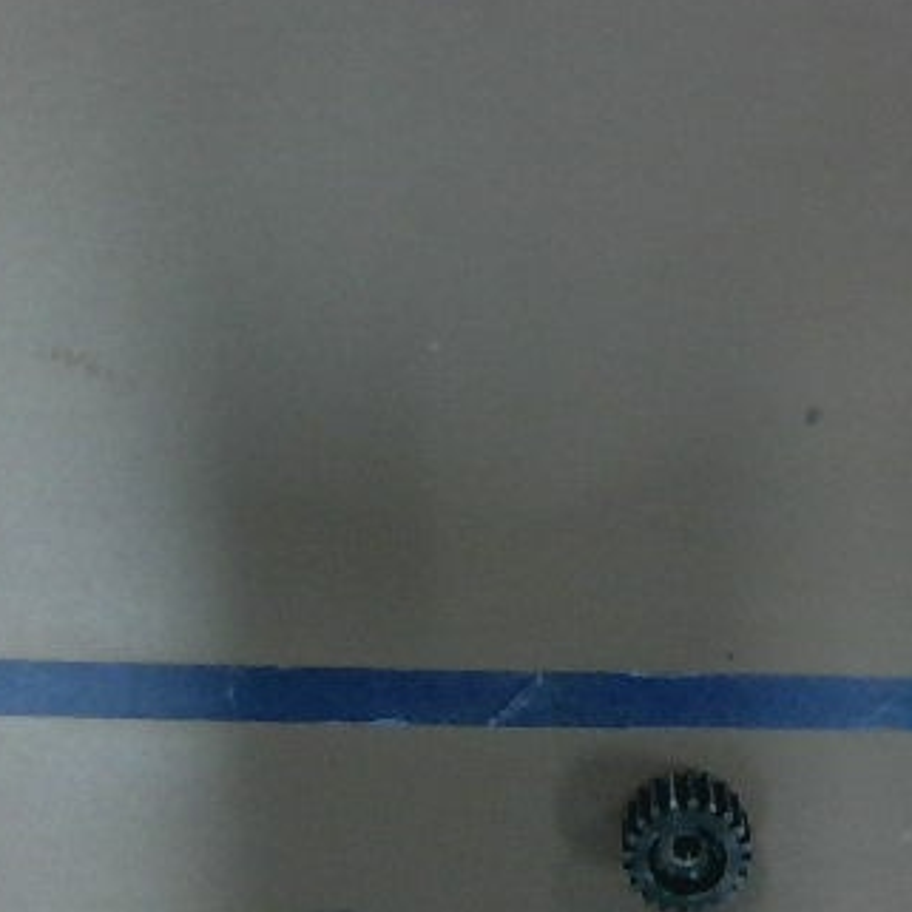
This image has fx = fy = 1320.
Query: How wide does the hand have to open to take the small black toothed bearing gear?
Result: about 2.1 cm
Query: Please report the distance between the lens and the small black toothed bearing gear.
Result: about 22.4 cm
